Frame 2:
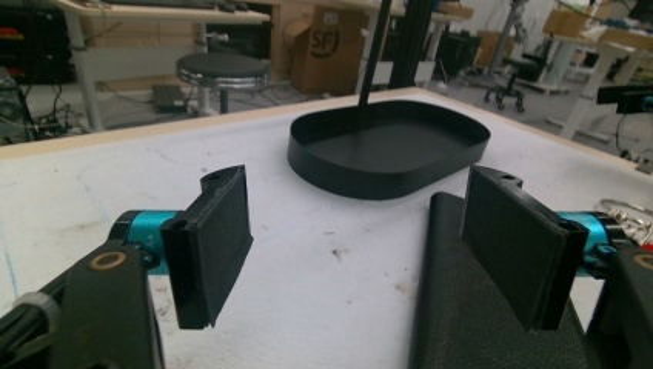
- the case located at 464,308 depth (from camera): 7.7 inches.
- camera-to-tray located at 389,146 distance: 16.5 inches.
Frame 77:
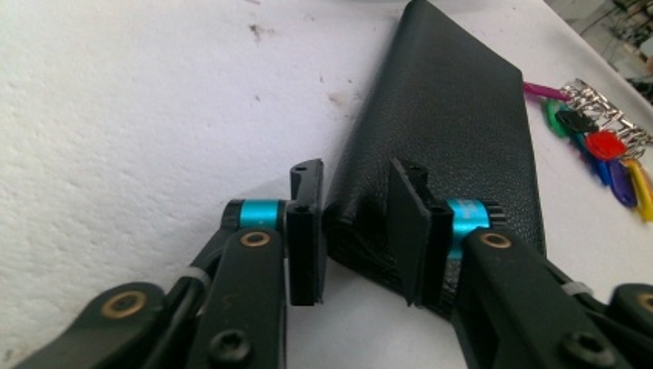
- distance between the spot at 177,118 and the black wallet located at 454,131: 4.7 inches.
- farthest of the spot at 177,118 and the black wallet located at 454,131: The black wallet located at 454,131.
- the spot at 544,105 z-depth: 10.3 inches.
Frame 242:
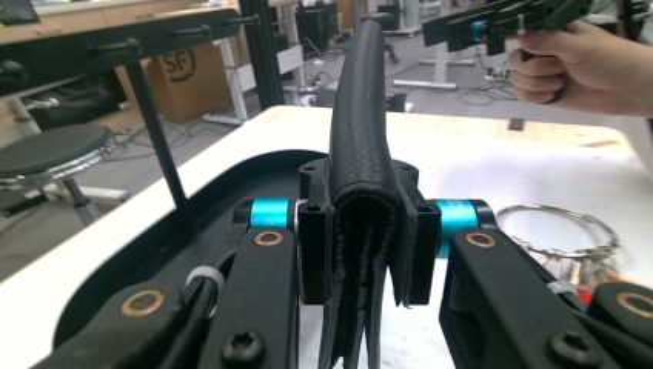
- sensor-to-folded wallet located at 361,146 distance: 3.0 inches.
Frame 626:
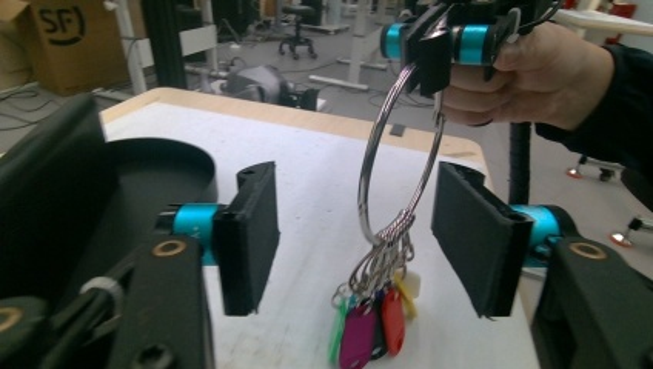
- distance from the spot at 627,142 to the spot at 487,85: 5.4 inches.
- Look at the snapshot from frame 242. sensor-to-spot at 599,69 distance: 11.2 inches.
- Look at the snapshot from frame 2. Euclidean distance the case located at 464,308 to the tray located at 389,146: 10.0 inches.
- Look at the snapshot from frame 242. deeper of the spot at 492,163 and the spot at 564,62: The spot at 492,163.
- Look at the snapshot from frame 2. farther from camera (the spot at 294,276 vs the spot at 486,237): The spot at 294,276.
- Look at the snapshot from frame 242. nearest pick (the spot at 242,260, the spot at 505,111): The spot at 242,260.
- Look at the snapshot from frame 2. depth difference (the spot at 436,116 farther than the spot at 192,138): 5.7 inches.
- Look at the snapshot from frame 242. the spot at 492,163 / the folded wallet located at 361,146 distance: 14.8 inches.
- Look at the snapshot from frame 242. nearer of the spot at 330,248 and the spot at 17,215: The spot at 330,248.
